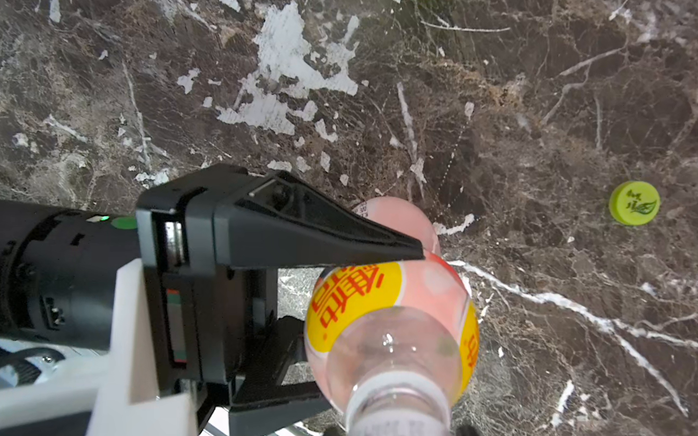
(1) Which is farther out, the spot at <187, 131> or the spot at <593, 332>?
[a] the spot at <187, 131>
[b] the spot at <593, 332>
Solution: a
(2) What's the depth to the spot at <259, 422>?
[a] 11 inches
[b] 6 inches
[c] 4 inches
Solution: b
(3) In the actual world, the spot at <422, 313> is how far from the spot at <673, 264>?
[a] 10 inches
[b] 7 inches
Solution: a
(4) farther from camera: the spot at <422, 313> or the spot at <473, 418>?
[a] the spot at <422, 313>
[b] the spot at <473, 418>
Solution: b
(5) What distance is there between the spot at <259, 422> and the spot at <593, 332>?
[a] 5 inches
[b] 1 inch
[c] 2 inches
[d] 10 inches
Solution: d
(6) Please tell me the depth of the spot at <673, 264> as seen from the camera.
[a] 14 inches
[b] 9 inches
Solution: b
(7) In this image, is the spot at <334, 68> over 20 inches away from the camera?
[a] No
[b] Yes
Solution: a
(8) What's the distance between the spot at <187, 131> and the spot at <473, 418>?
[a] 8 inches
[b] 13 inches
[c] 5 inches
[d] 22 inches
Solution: b
